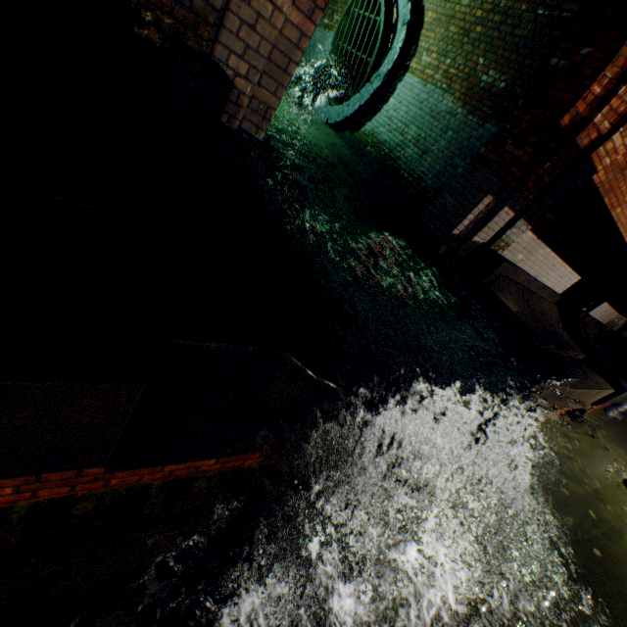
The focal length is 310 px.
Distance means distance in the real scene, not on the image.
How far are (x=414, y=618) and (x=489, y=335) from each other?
6.17 meters

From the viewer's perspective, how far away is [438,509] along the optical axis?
8070 mm

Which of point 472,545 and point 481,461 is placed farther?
point 481,461

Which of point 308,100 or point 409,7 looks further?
point 308,100

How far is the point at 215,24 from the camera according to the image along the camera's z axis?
2170mm

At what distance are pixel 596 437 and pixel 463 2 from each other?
616 inches

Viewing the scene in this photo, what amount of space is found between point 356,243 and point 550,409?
14.9ft

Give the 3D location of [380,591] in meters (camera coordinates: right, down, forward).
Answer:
(1.31, 5.43, 6.12)

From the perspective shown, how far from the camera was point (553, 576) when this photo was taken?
9234 millimetres

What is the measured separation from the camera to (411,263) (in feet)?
15.5

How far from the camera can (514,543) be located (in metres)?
7.96

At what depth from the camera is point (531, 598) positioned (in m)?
8.21

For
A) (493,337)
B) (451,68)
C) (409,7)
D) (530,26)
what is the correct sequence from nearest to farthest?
(493,337)
(530,26)
(451,68)
(409,7)

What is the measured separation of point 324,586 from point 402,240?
6.11 metres

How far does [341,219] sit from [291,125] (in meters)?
4.37

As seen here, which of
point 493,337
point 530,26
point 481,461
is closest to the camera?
point 493,337

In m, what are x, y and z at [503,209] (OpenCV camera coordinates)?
(2.73, -1.50, 4.51)

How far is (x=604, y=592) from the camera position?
376 inches

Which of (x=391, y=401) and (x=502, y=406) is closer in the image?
(x=391, y=401)

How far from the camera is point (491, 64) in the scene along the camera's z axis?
17.5 feet

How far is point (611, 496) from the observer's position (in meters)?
6.85

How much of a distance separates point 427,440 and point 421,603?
17.2 feet

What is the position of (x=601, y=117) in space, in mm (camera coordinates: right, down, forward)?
(3504, -2394, 3820)
